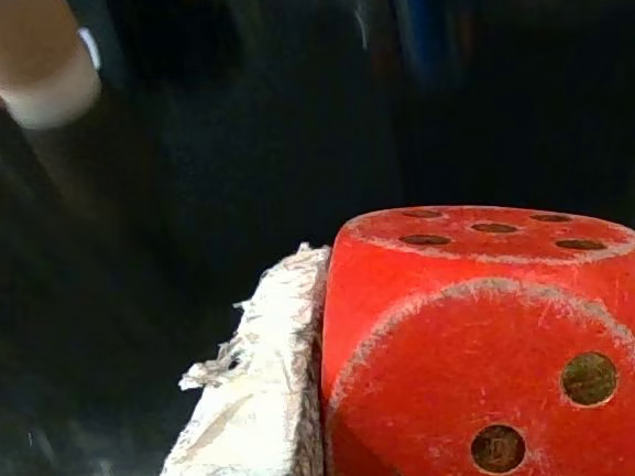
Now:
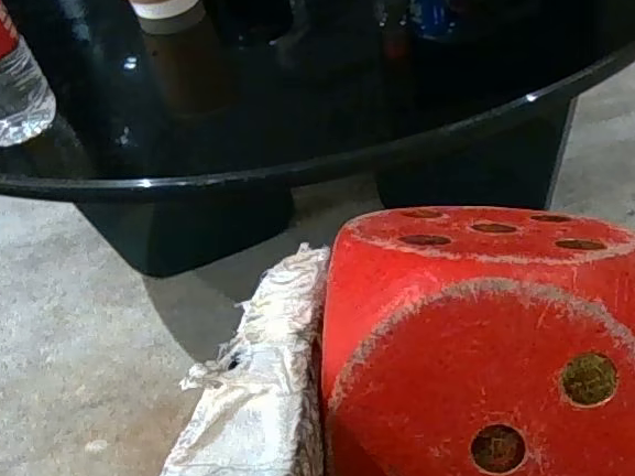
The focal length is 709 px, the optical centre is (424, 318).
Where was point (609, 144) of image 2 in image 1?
out of view
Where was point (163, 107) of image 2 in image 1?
[38, 307]
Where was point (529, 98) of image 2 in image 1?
hidden
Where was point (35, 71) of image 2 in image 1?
out of view
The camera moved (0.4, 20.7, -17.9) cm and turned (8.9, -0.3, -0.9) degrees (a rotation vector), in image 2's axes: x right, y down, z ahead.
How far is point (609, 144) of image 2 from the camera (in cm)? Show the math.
Match in image 1: out of view, so can't triangulate
Depth by eye ≈ 112.3 cm
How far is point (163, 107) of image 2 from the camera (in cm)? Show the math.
Match in image 1: (38, 307)
Lens distortion: small
Without the rotation = (38, 307) rotated by (-8.9, 0.3, 0.9) degrees = (39, 412)
Shift in y = 412 - 107 = 305 px
Pixels from centre = 412 - 318 = 94 px
Depth = (focal length * move down - pixels from centre * move ahead) / shift = (709 * 20.7 - 94 * (-17.9)) / 305 = (14676.3 - (-1682.6)) / 305 = 16358.9 / 305 = 53.6 cm
